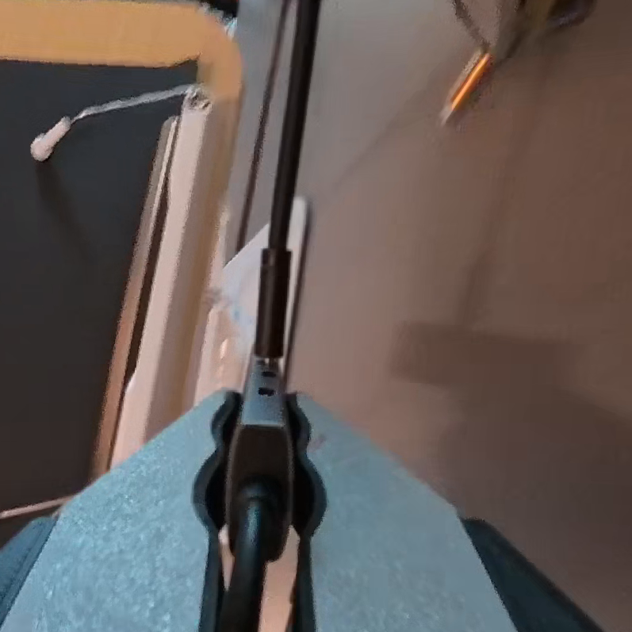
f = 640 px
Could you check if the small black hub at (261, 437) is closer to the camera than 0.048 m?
no
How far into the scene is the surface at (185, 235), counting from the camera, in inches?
Maybe 12.3 in.
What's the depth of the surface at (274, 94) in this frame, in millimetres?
Maybe 565 mm.
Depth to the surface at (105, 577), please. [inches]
The camera is 3.0 in from the surface at (105, 577).
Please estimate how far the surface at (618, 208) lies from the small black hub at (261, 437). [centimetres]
Close to 14.8 cm.
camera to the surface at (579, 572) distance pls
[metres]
Depth: 0.167 m.
